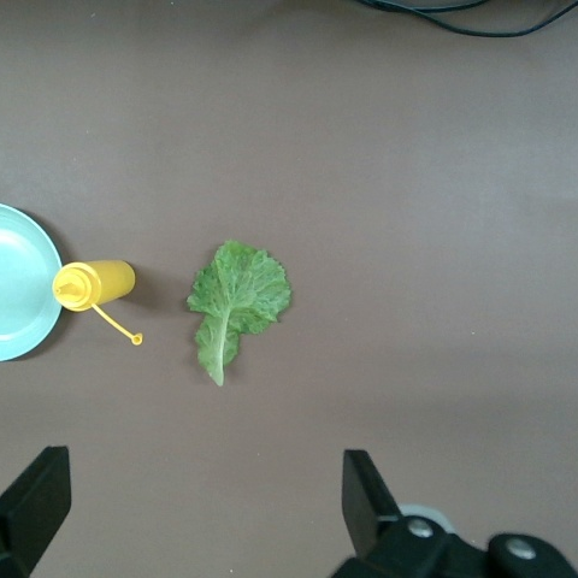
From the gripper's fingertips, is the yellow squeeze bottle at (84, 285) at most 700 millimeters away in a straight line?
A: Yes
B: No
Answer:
A
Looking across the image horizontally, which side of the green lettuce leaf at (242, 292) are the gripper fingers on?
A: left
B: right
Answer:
A
